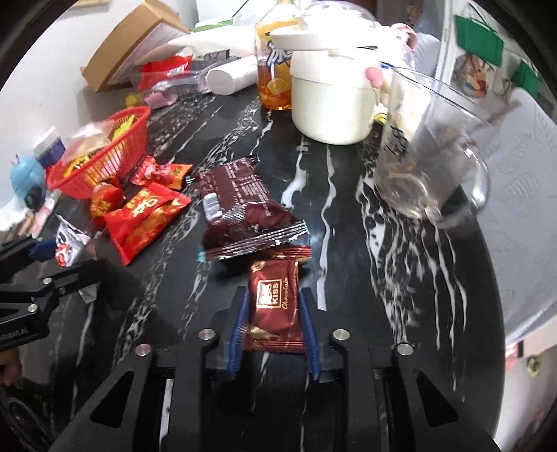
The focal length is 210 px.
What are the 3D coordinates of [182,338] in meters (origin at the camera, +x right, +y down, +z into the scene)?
(-0.059, 0.064, 0.117)

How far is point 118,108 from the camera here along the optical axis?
0.45 metres

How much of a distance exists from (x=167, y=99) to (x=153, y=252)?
1.272ft

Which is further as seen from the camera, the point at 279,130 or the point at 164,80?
the point at 164,80

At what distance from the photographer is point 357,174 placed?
0.625 ft

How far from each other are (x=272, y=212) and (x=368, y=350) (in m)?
0.09

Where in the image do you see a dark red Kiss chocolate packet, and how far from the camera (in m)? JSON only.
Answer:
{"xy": [275, 306], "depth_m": 0.111}

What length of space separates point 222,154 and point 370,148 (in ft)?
0.56

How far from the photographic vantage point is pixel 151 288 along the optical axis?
0.448 feet

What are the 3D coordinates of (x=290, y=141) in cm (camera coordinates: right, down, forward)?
(1.9, -10.9, 22.7)

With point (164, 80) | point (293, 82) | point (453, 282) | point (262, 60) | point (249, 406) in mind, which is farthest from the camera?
point (164, 80)

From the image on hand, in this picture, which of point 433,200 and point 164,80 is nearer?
point 433,200

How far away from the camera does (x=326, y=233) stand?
0.510ft

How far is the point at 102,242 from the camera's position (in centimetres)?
16.3

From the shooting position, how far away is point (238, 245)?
12.3cm

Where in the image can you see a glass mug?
[429,145]

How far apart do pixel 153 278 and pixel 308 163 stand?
0.17m

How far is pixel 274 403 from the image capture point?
9.4 centimetres

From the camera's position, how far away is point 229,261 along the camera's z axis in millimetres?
147
